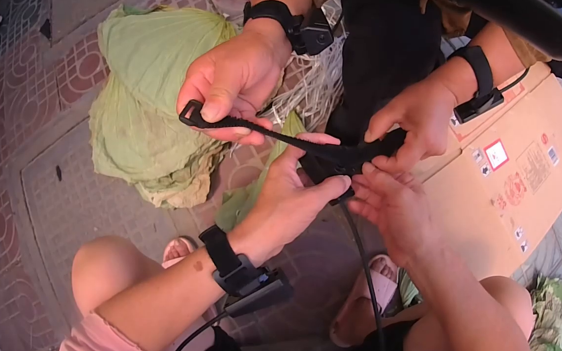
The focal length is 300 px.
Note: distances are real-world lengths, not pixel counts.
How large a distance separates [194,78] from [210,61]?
21 mm

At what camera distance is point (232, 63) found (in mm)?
246

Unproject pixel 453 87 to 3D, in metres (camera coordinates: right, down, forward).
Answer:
(0.187, -0.094, 0.279)

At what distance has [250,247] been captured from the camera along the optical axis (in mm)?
258

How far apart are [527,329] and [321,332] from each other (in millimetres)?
518

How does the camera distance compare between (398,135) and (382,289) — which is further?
(382,289)

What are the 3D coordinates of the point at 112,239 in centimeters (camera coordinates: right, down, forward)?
(-20.1, 7.9, 31.4)

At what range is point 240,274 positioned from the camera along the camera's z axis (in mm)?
257

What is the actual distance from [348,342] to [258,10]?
0.69 m

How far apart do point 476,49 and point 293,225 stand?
0.28 metres

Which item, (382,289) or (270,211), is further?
(382,289)

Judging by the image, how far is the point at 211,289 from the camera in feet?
0.83

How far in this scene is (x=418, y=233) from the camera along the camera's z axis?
0.26 m

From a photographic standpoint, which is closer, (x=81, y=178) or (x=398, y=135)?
(x=398, y=135)

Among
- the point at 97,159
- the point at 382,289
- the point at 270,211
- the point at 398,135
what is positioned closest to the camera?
the point at 270,211

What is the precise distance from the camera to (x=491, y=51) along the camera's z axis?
0.26 m

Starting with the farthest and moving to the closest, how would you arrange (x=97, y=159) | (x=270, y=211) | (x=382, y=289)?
(x=97, y=159) → (x=382, y=289) → (x=270, y=211)

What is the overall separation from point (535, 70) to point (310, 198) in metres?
0.70

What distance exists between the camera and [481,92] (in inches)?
11.03

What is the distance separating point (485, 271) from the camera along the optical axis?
43.1 cm

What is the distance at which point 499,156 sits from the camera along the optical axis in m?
0.48

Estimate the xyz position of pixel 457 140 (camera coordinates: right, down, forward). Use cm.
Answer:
(32.2, -5.9, 48.3)

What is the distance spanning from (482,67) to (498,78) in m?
0.03
